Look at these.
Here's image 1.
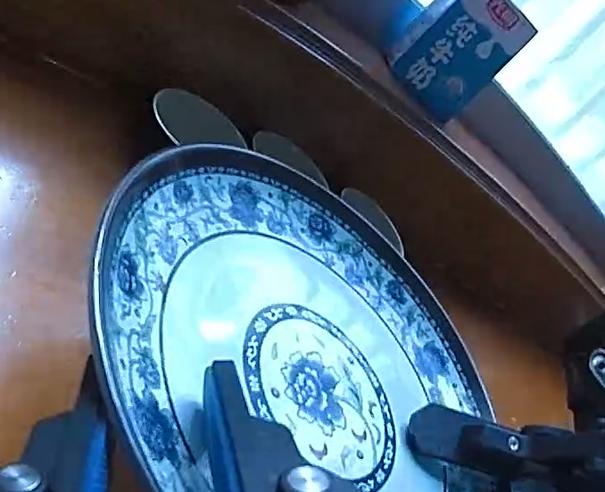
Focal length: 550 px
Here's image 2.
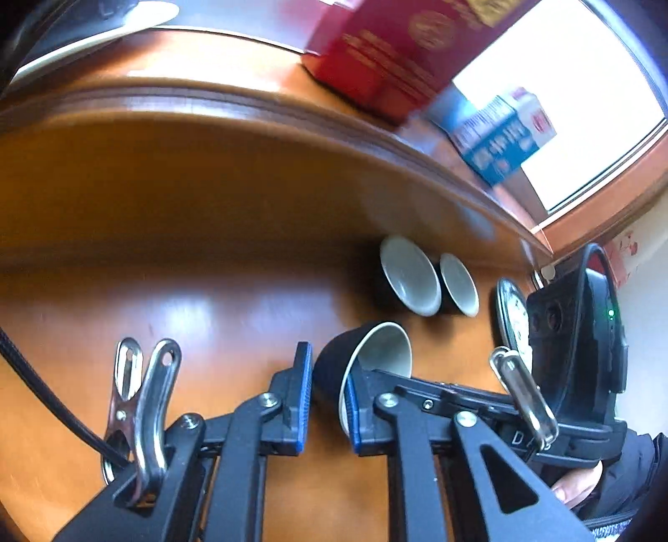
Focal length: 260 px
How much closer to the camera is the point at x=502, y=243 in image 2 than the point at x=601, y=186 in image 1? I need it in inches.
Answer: 20.3 inches
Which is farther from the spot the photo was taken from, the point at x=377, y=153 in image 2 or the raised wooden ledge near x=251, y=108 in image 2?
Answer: The point at x=377, y=153 in image 2
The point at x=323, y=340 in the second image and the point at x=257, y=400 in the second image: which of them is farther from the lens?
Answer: The point at x=323, y=340 in the second image
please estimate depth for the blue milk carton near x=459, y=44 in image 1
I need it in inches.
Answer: 13.6 inches
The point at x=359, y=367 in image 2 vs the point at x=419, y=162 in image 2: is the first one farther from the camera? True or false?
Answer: False
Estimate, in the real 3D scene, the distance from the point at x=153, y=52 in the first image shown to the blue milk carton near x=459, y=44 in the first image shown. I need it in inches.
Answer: 8.2 inches
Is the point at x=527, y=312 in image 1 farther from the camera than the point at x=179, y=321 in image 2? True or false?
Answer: True
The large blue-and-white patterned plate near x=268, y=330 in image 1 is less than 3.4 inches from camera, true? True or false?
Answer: False
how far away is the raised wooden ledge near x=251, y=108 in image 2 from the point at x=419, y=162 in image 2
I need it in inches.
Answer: 3.7 inches
